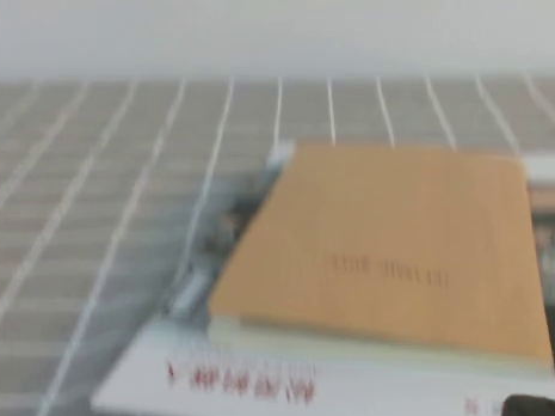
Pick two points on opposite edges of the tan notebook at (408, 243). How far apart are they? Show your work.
True span ≈ 14.0 cm
Endpoints: (253, 221), (536, 261)
Span in pixels = √((536 - 253)² + (261 - 221)²) = 286 px
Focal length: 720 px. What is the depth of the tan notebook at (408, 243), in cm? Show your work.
Depth = focal length · true span / span in pixels = 720 · 14.0 / 286 = 35.2 cm
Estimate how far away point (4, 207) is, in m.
0.507
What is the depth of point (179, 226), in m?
0.474
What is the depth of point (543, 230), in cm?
37.8
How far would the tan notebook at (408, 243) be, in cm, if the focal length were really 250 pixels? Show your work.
Depth = focal length · true span / span in pixels = 250 · 14.0 / 286 = 12.2 cm
